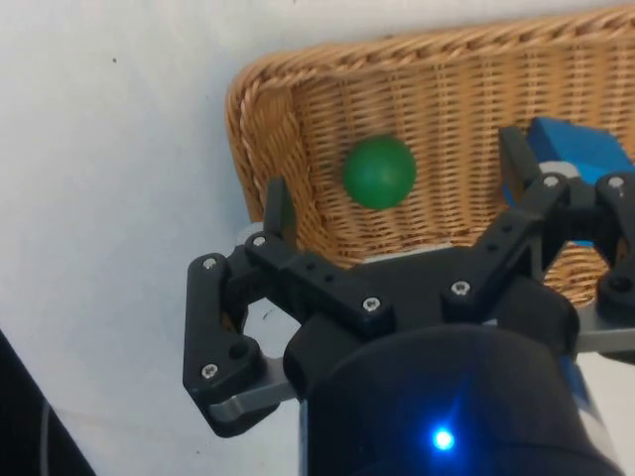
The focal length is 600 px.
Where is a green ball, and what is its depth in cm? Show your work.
Location: (380, 172)
Edge pixels: (355, 202), (402, 142)
Size in pixels = sqrt((402 - 355)^2 + (202 - 142)^2) = 76 px
True size ≈ 4.5 cm
Distance = focal length * true size / size in pixels = 600 * 4.5 / 76 = 35.5 cm
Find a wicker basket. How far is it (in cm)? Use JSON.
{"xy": [445, 89], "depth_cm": 35.0}
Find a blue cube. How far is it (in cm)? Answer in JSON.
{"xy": [579, 149], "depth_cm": 33.4}
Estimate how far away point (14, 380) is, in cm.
55.6
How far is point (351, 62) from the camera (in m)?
0.289
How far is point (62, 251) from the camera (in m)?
0.452
